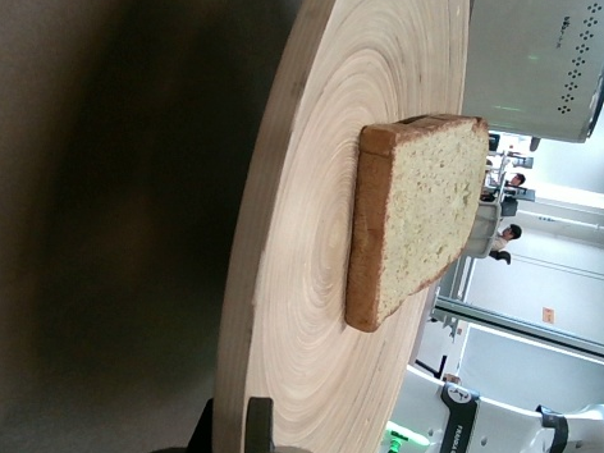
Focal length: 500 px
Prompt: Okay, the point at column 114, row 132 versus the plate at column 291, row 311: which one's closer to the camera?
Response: the point at column 114, row 132

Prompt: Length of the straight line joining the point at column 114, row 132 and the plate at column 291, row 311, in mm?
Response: approximately 94 millimeters

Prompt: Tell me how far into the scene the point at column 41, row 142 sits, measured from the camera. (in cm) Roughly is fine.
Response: approximately 12 centimeters

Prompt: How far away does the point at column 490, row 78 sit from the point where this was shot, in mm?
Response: approximately 614 millimeters

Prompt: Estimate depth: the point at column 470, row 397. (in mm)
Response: approximately 787 millimeters

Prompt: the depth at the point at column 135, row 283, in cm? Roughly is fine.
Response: approximately 16 centimeters

